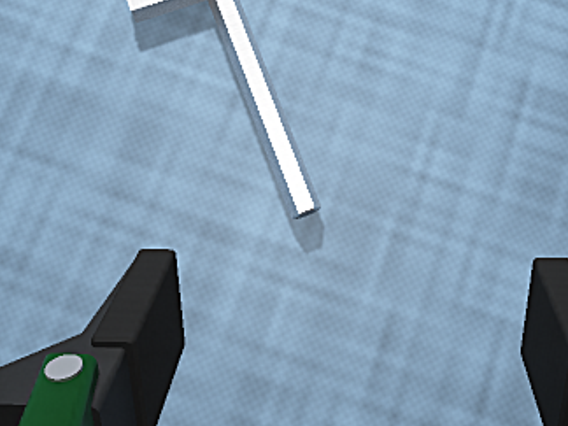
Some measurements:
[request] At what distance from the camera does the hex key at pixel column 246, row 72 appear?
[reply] 18.9 centimetres.
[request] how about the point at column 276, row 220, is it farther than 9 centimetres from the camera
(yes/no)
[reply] Yes.
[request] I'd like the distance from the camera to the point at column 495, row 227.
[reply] 19.0 centimetres.
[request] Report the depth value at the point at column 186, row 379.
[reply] 18.5 centimetres.
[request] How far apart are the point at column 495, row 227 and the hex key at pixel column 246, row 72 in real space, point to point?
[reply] 8.1 centimetres.
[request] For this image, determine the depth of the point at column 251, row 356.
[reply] 18.5 centimetres.
